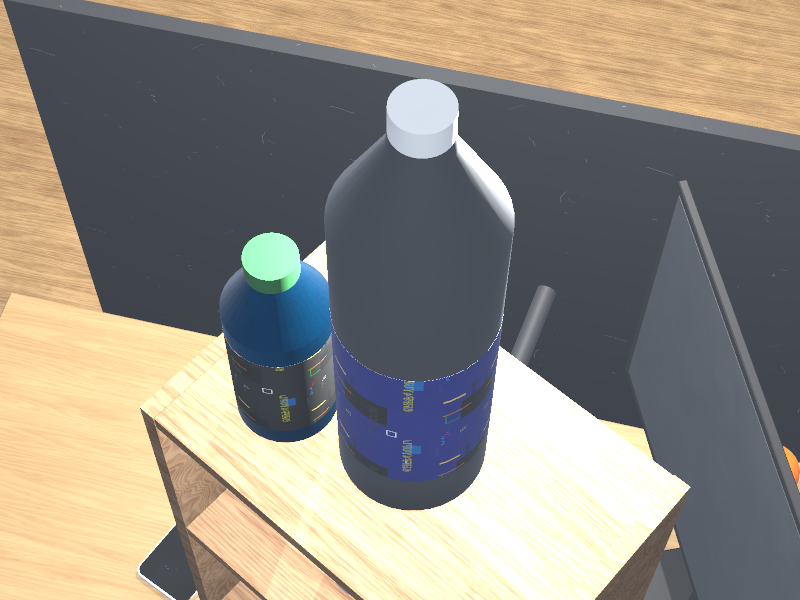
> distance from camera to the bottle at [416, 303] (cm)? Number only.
64.5
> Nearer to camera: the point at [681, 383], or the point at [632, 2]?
point at [681, 383]
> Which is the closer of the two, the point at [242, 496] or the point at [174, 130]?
point at [242, 496]
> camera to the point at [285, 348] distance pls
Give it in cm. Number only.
77.0
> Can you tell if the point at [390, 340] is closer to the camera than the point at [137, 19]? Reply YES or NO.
YES
